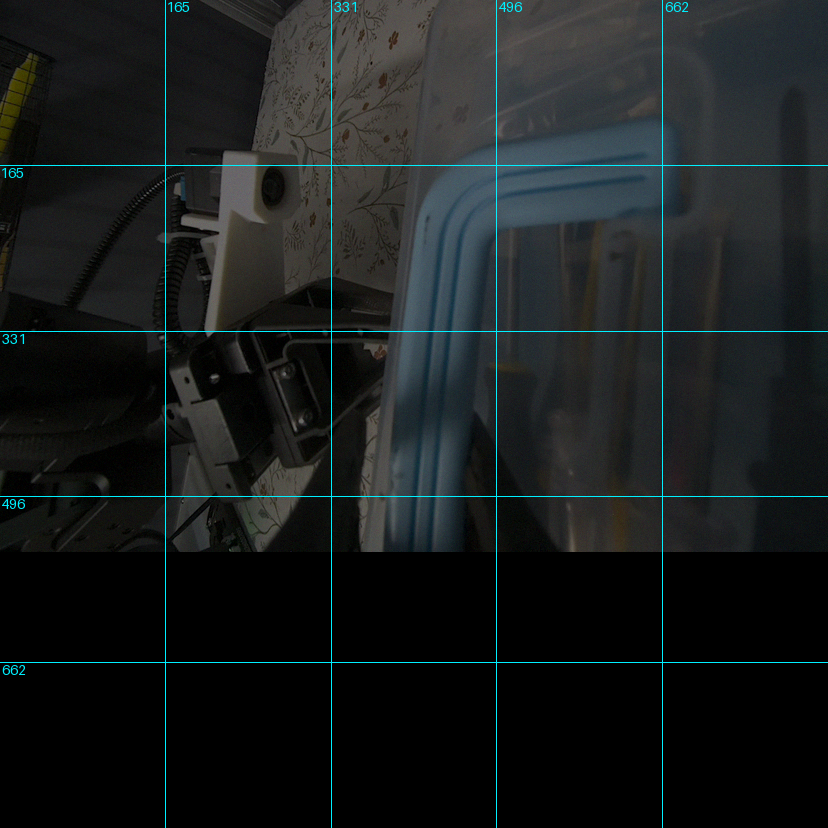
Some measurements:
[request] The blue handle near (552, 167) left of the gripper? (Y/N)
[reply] N
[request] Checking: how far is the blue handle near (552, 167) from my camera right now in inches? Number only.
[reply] 2.8
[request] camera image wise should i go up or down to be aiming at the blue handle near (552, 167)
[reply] up
